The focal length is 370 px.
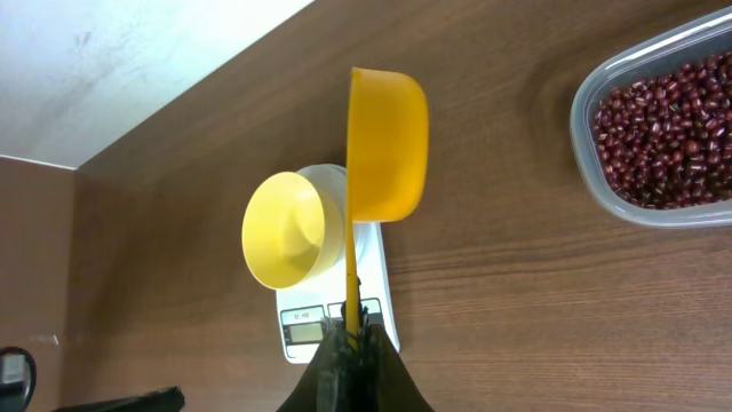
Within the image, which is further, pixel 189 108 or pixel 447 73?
pixel 189 108

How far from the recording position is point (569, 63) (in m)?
0.33

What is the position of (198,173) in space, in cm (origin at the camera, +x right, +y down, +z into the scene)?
(-28.0, -5.5, 63.1)

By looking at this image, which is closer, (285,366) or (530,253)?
(530,253)

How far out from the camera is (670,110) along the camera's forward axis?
24.5cm

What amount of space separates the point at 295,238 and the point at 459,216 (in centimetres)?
18.3

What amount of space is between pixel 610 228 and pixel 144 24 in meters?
0.64

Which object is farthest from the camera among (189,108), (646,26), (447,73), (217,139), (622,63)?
(189,108)

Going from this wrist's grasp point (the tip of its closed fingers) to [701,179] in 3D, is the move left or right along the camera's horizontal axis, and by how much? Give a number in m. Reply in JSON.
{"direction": "right", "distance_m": 0.218}

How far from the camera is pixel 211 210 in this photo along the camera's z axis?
23.39 inches

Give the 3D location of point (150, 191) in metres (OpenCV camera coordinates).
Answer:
(-0.411, -0.027, 0.715)

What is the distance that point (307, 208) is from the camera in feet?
1.37

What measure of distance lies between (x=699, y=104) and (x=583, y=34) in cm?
12.6

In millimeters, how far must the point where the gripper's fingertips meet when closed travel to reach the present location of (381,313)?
287

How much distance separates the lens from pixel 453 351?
34.6 centimetres

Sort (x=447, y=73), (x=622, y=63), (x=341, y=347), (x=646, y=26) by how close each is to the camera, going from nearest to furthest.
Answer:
1. (x=341, y=347)
2. (x=622, y=63)
3. (x=646, y=26)
4. (x=447, y=73)

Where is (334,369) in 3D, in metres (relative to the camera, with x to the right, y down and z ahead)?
(-0.005, 0.030, 0.068)

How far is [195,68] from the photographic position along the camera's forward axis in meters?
0.64

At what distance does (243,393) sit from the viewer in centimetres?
49.4

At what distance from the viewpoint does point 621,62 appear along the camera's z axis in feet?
0.79

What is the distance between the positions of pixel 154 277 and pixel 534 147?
2.119 feet

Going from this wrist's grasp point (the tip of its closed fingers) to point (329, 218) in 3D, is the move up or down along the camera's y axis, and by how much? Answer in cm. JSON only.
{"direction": "up", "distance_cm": 2.3}

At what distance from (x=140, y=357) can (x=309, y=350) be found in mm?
418

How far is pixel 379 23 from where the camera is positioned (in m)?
0.46

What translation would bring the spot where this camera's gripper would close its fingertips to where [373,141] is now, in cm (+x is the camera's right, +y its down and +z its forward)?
(0.3, -5.3, 1.0)

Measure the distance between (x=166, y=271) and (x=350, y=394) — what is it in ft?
2.19
